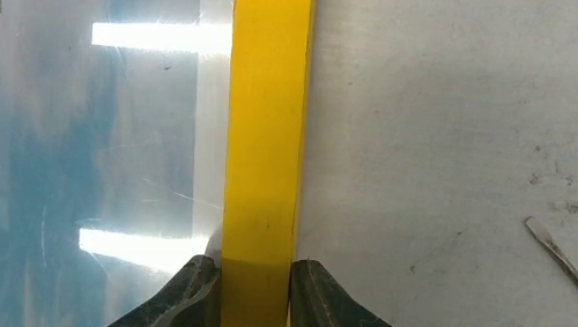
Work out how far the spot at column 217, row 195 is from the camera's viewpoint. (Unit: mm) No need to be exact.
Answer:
156
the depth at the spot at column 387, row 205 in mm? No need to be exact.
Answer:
153
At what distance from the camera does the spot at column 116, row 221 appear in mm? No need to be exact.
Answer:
158
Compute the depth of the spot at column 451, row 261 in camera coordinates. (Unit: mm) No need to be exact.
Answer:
154
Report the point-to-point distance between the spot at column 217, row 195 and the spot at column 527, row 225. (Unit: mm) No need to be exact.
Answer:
93
